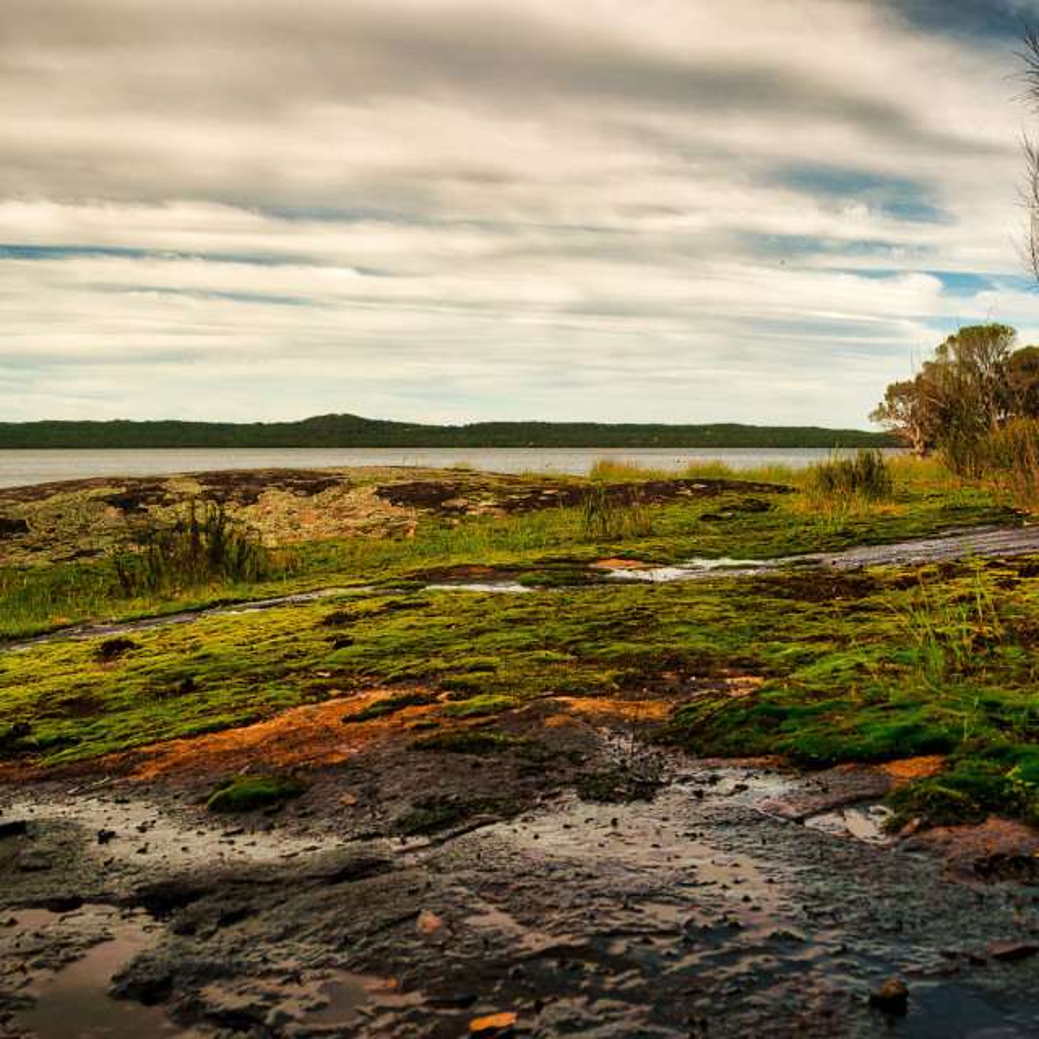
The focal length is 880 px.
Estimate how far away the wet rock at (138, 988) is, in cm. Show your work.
Opposite edges: (111, 983), (172, 988)
Physical span: about 13.6 cm
Span in the image = sqrt((172 - 111)^2 + (988 - 983)^2) = 61 px
Depth = focal length * physical span / span in the image = 880 * 13.6 / 61 = 196.2 cm
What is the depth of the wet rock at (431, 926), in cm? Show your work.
Opposite edges: (416, 931), (451, 931)
Physical span: about 8.3 cm
Span in the image = 451 - 416 = 35 px
Depth = focal length * physical span / span in the image = 880 * 8.3 / 35 = 208.7 cm
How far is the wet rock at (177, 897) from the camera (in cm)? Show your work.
Opposite edges: (137, 905), (204, 882)
Physical span: about 19.5 cm
Span in the image = sqrt((204 - 137)^2 + (905 - 882)^2) = 71 px
Depth = focal length * physical span / span in the image = 880 * 19.5 / 71 = 241.7 cm
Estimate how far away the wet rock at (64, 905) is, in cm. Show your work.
Opposite edges: (40, 904), (83, 902)
Physical span: about 11.9 cm
Span in the image = sqrt((83 - 40)^2 + (904 - 902)^2) = 43 px
Depth = focal length * physical span / span in the image = 880 * 11.9 / 43 = 243.5 cm
